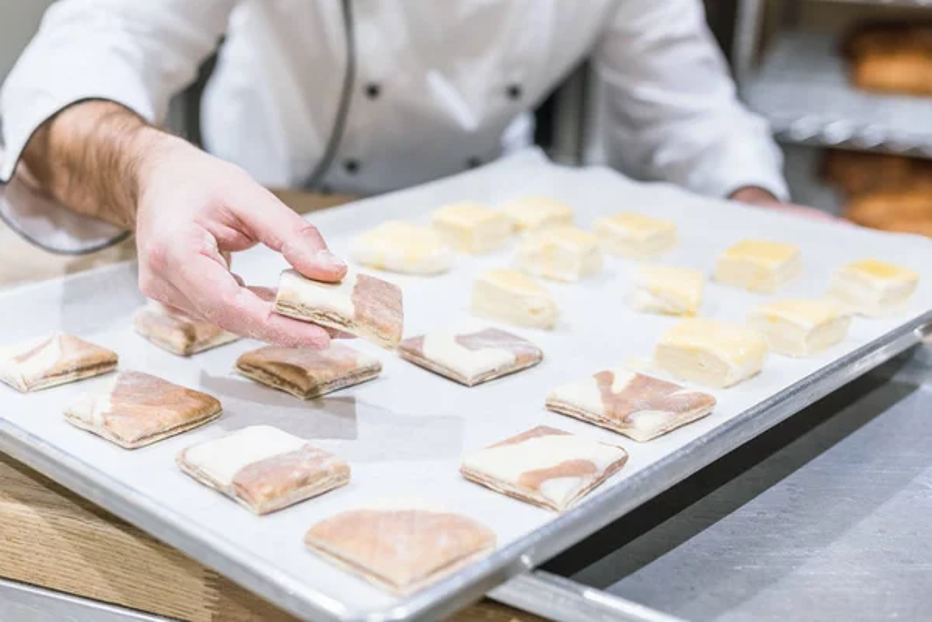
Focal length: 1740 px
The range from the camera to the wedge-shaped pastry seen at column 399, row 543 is seventy-seven centimetres.
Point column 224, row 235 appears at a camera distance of ninety-two centimetres.
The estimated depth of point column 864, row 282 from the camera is one hundred eleven centimetres.
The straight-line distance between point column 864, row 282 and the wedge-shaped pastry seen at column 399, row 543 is forty-five centimetres.
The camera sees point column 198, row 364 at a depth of ninety-nine centimetres.
